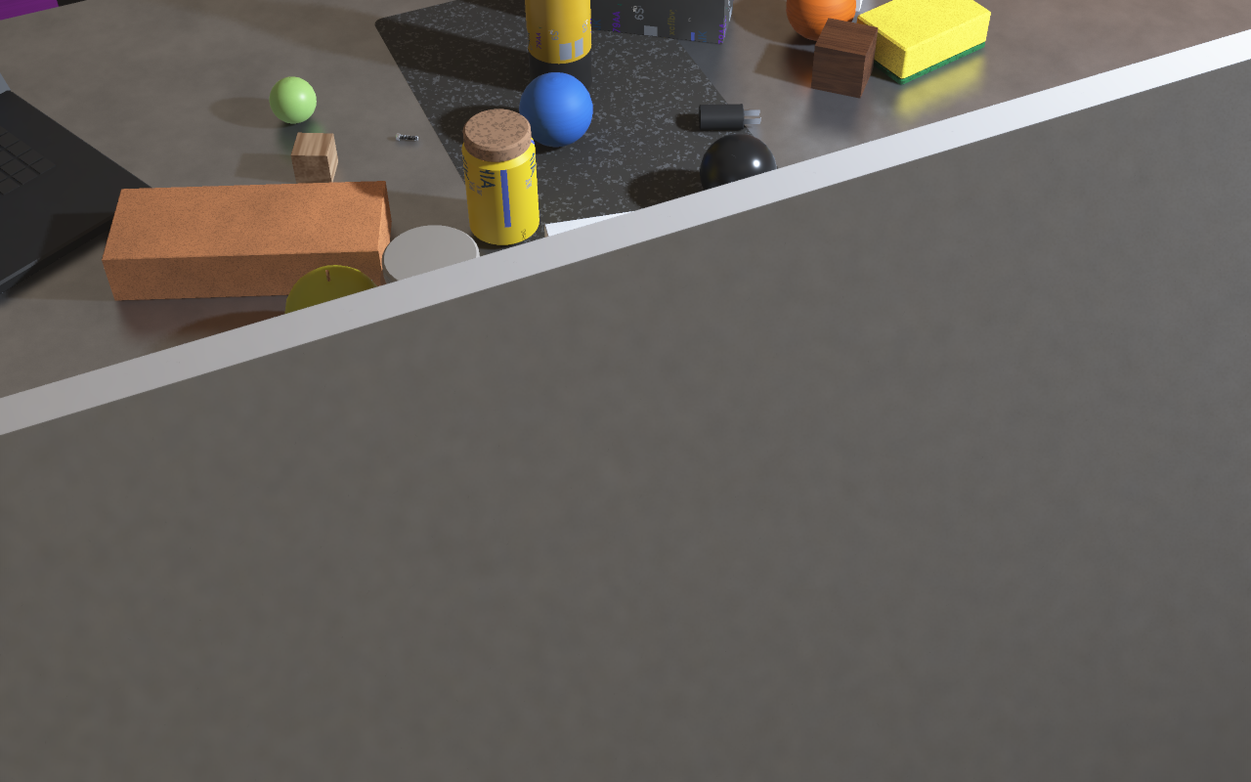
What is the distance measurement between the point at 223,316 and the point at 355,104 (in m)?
0.297

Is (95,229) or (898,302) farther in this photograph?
(95,229)

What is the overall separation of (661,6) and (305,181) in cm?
39.2

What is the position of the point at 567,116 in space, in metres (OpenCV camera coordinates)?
(-0.052, -0.243, 1.417)

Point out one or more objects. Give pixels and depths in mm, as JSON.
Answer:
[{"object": "sponge", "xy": [925, 34], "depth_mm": 1510}, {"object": "block", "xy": [314, 157], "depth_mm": 1407}]

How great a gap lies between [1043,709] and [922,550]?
1.018ft

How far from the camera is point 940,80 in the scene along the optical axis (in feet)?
5.014

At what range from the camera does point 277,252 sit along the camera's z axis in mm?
1297

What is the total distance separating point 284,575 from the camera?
2.429 ft

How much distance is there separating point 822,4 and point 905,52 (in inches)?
3.78

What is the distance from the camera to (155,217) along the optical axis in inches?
52.28

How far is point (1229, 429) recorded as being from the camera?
1.028m

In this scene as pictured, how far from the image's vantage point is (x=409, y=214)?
1.400 m

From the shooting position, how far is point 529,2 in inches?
57.12

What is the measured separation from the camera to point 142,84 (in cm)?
153.4

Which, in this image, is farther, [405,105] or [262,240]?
[405,105]

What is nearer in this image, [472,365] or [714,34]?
[472,365]

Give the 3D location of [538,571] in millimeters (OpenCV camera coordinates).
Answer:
(-45, 93, 821)
